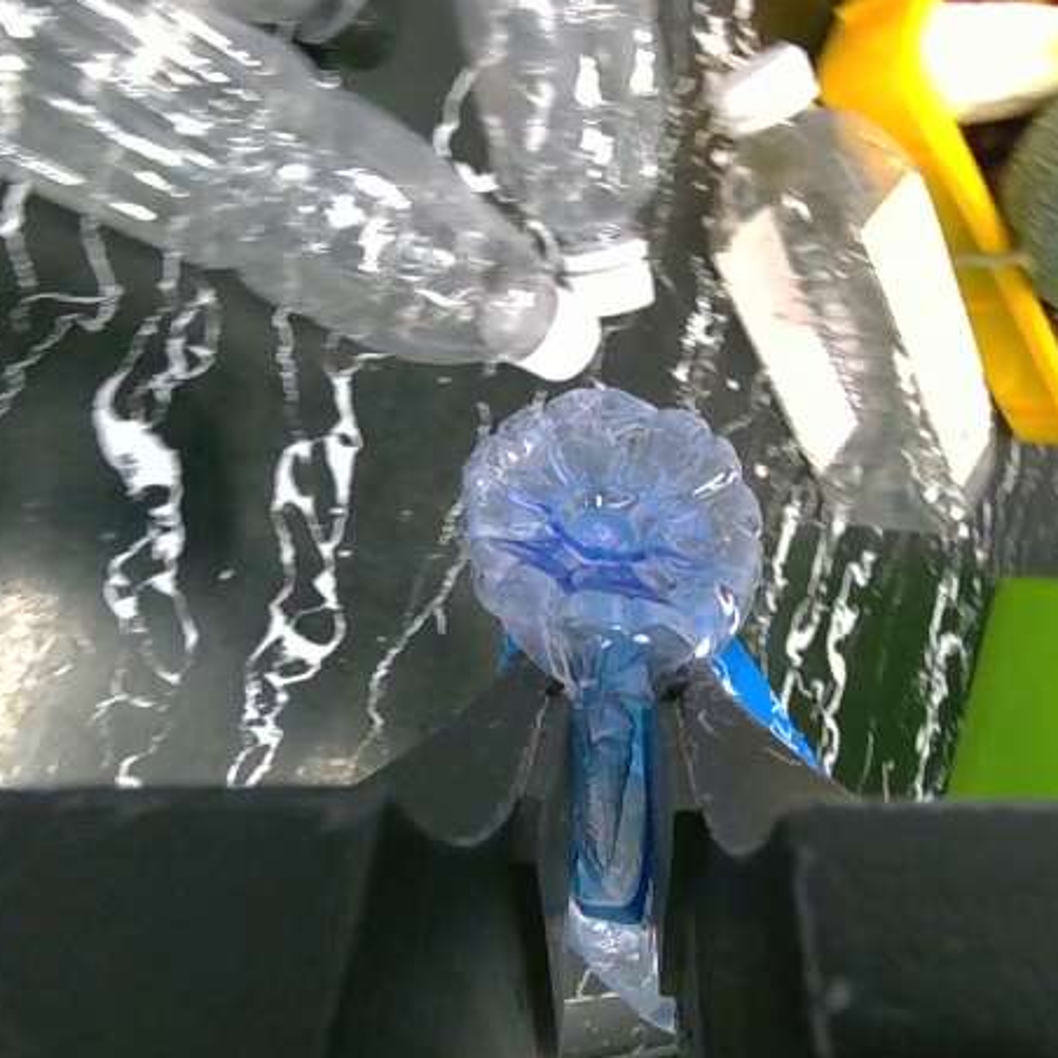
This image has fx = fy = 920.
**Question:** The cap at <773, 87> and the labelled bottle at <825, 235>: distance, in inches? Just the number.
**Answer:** 2.4

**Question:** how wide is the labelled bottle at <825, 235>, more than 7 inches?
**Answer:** Nope.

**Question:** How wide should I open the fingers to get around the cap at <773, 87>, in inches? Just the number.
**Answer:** 1.0

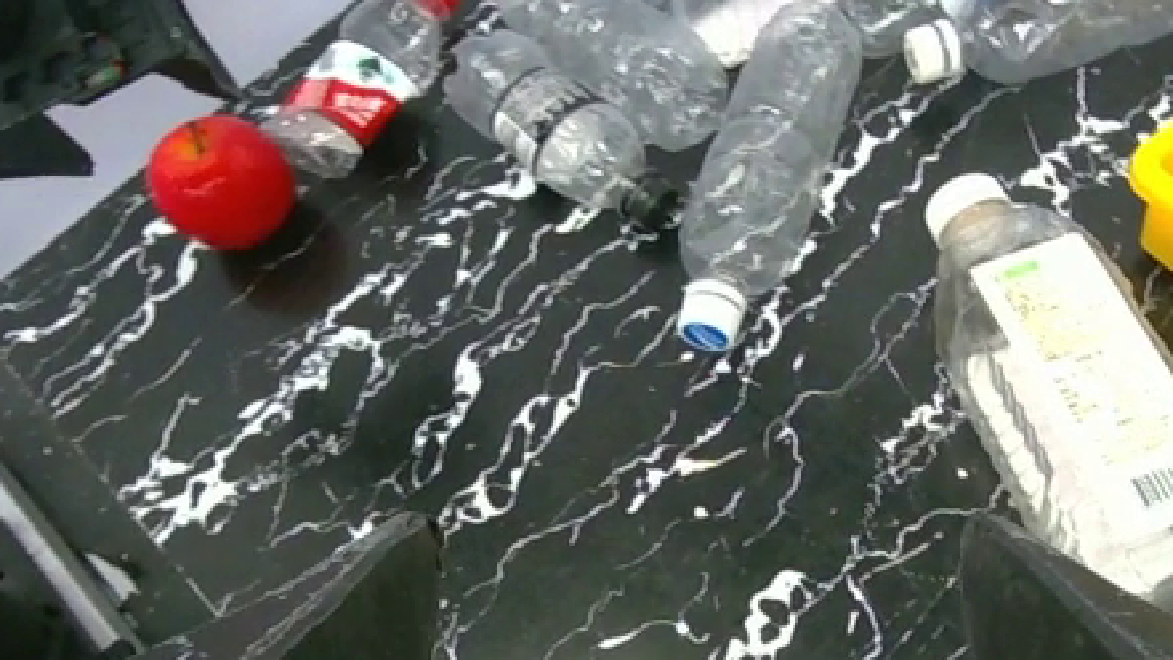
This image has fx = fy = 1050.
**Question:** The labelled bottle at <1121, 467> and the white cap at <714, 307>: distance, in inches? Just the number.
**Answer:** 8.1

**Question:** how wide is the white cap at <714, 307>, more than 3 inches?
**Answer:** Nope.

